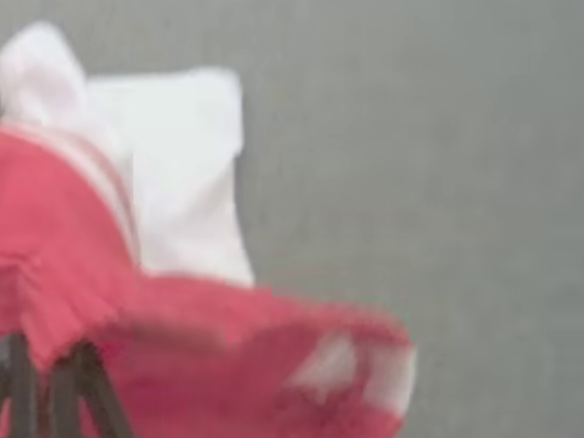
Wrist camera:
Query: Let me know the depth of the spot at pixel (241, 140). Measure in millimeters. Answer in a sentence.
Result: In this image, the depth of the spot at pixel (241, 140) is roughly 287 mm.
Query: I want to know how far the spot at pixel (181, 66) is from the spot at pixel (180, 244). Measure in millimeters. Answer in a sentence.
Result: The spot at pixel (181, 66) and the spot at pixel (180, 244) sit about 94 mm from each other.
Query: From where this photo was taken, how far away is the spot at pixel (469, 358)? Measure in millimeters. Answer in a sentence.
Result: The spot at pixel (469, 358) appears at a camera distance of 269 mm.
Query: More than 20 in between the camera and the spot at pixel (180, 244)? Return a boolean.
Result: False
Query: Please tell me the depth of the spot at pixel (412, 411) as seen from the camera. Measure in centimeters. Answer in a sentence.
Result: The camera sees the spot at pixel (412, 411) at a depth of 25.4 cm.
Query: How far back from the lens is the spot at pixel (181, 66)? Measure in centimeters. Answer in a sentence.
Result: Measured from the camera, the spot at pixel (181, 66) is 31.2 cm away.
